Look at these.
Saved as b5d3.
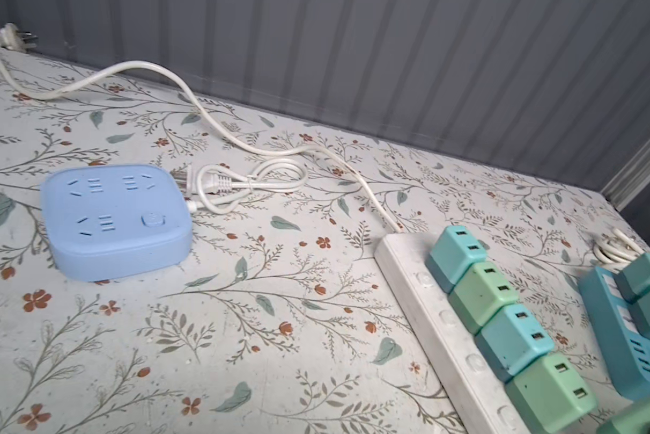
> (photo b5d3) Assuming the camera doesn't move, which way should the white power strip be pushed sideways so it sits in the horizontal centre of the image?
Left
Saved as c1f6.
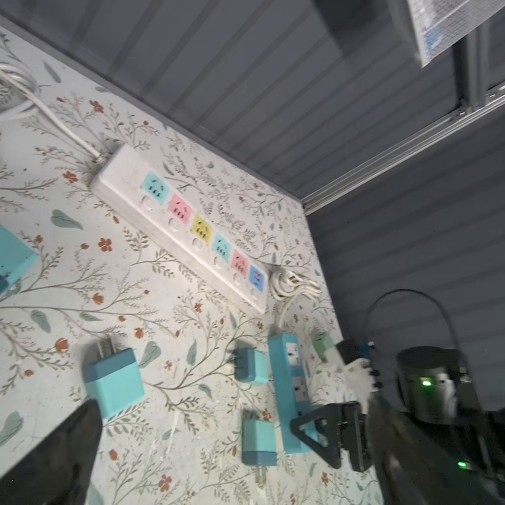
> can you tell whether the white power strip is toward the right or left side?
Left
